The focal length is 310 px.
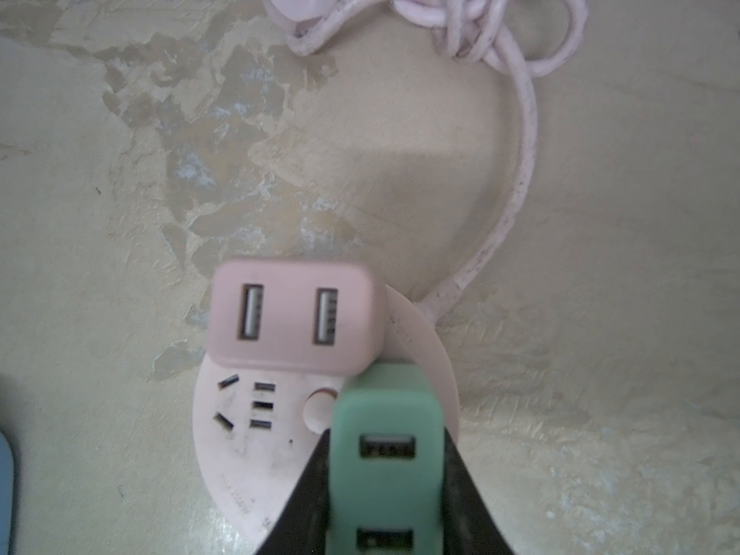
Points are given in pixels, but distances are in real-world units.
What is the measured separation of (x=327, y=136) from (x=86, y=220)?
13.1 cm

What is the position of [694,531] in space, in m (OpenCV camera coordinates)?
(0.134, 0.098, 0.124)

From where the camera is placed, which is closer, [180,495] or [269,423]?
[269,423]

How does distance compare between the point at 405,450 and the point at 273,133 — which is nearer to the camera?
the point at 405,450

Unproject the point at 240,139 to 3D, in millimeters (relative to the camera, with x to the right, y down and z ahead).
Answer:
(-65, -66, 161)

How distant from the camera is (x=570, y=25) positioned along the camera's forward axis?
146mm

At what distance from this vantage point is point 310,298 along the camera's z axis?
0.074m

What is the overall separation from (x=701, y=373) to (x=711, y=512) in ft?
0.172

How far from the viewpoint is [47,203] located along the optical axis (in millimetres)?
171

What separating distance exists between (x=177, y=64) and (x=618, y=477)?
0.281m

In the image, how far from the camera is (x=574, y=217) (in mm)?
139

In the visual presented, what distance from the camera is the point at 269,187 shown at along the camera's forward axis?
0.515 feet

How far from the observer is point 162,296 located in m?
0.159

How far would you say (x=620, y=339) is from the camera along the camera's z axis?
5.23 inches

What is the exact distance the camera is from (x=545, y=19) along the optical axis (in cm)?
14.8

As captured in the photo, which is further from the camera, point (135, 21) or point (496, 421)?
point (135, 21)

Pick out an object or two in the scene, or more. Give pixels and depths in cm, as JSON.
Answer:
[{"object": "round pink power strip", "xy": [252, 447], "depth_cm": 11.9}, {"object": "pink charger", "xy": [294, 317], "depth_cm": 7.4}, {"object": "mint-green USB plug", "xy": [386, 433], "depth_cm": 7.1}]

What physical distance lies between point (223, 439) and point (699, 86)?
9.89 inches
